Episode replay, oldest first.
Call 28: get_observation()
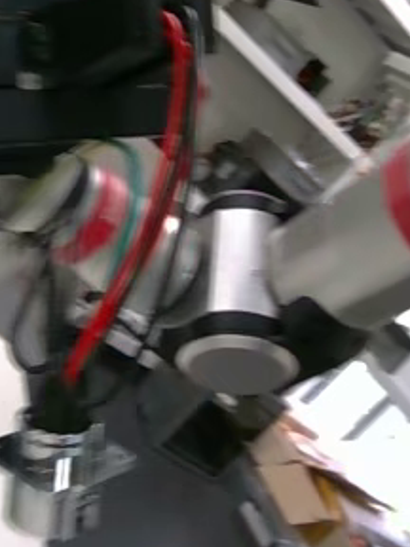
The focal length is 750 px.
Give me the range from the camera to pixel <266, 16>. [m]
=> 2.88
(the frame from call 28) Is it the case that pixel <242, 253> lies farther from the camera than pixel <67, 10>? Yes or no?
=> yes
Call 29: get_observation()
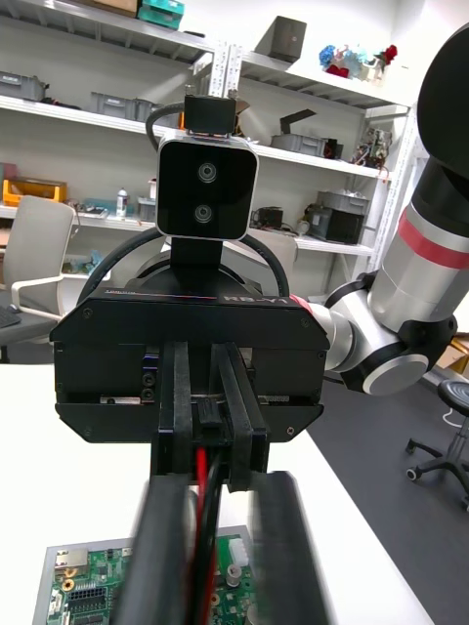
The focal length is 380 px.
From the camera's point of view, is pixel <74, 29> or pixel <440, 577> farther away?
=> pixel <74, 29>
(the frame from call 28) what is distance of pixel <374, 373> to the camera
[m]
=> 3.44
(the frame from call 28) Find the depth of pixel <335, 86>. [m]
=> 3.44
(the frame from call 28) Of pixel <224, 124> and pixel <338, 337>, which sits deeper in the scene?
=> pixel <224, 124>
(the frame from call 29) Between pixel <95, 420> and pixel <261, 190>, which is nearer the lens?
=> pixel <95, 420>
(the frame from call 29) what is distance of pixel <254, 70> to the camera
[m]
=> 2.61
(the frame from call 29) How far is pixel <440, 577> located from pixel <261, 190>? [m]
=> 2.69
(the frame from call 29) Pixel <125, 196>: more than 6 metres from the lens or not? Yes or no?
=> no
